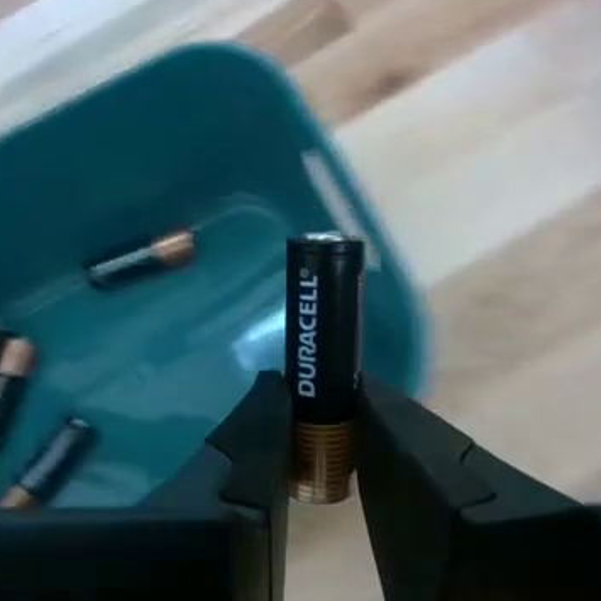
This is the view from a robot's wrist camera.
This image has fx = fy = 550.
How wide should I open the fingers to get around the small battery @ 324,254?
approx. 1.3 cm
Report the longest visible dimension of the small battery @ 324,254.
approx. 4.9 cm
